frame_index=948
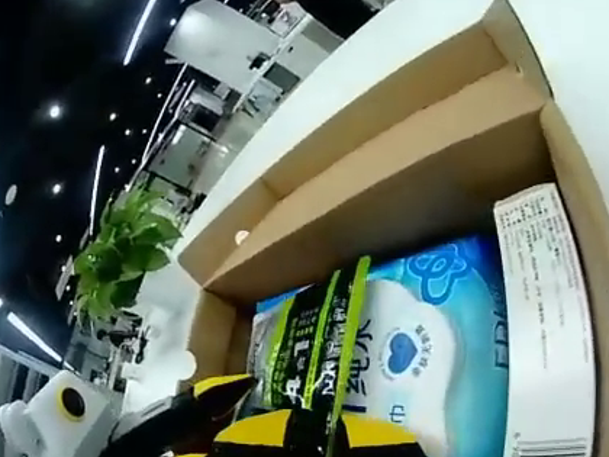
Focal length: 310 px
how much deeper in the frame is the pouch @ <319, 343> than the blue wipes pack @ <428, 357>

About 1.6 in.

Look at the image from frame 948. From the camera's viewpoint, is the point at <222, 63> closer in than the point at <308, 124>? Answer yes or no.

No.

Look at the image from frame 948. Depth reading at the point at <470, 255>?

About 4.6 in.

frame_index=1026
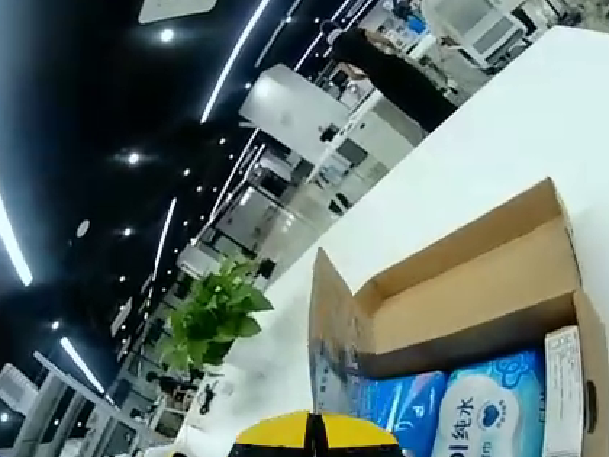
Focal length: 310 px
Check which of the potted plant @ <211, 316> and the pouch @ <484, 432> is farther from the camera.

The potted plant.

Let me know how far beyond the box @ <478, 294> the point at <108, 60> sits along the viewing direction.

About 65.0 in.

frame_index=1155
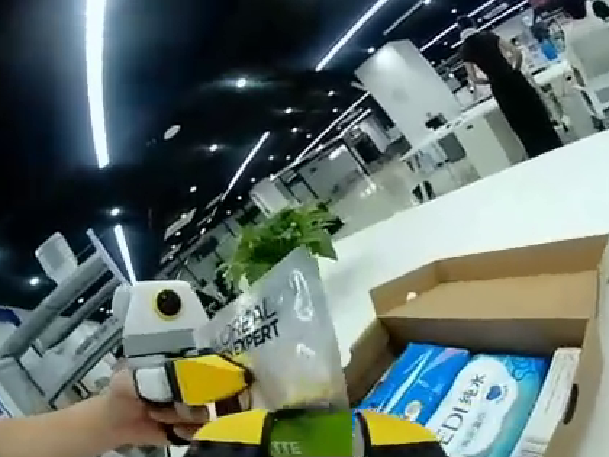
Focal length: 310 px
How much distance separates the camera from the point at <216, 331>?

About 6.3 in.

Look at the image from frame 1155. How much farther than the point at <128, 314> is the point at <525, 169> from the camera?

About 18.8 in.

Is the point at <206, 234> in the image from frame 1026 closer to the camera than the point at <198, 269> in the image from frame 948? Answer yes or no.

No.

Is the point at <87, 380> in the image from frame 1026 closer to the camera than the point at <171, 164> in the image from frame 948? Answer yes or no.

Yes.

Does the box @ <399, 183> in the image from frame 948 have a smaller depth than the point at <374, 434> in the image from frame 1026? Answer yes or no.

No.

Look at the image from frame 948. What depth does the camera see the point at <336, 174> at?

About 10.3 in.

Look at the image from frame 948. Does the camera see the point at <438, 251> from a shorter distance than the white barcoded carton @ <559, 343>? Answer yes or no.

No.

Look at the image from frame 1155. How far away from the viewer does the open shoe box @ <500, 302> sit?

About 11.4 in.

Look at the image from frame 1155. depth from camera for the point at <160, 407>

About 7.7 in.

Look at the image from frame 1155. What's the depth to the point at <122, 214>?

About 152.1 in.

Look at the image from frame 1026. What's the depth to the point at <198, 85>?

About 136.8 in.

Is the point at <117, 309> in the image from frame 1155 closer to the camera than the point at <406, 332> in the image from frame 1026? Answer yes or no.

Yes.

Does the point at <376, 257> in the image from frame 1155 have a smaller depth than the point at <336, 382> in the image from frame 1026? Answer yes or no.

No.

